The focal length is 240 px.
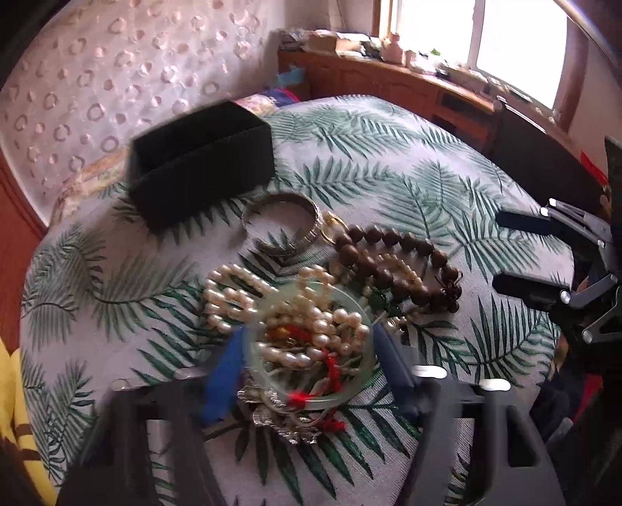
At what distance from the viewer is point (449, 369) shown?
0.398ft

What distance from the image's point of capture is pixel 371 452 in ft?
0.32

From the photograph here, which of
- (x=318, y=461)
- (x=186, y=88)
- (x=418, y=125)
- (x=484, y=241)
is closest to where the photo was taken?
(x=318, y=461)

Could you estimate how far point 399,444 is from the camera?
0.10m

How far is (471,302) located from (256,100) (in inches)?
56.88

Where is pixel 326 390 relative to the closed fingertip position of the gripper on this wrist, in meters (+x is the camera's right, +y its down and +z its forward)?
(0.008, 0.028, -0.023)

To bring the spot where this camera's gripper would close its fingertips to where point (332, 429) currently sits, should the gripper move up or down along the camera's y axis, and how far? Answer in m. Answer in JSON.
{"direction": "down", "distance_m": 0.050}

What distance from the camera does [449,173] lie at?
0.24m

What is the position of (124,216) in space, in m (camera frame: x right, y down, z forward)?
(-0.200, -0.052, 0.197)

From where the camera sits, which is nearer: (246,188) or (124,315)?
(124,315)

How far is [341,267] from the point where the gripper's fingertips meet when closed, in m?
0.05

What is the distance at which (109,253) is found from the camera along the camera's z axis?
170mm

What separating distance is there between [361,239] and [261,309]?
0.303 feet

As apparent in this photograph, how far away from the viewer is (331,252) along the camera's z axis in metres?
0.17

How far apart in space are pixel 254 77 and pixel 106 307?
2.20m

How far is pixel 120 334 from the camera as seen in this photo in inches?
5.11

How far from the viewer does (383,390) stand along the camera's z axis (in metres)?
0.12

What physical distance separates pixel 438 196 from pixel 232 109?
0.792 ft

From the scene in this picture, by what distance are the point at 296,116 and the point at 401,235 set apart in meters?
0.26

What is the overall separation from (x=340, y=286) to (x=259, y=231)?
0.08 meters

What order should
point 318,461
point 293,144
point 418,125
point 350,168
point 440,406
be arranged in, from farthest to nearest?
point 418,125
point 293,144
point 350,168
point 318,461
point 440,406

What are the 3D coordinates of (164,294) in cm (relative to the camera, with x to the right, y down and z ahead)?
(-10.6, 2.1, 15.0)

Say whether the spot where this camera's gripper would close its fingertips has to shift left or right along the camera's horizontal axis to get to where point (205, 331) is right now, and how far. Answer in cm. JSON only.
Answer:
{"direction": "left", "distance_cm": 6.6}

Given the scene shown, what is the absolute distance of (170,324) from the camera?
13.8 centimetres

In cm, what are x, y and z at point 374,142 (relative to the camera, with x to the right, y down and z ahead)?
(8.1, -15.4, 26.6)

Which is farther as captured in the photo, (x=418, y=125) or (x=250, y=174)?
(x=418, y=125)

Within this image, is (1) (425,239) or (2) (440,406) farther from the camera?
(1) (425,239)
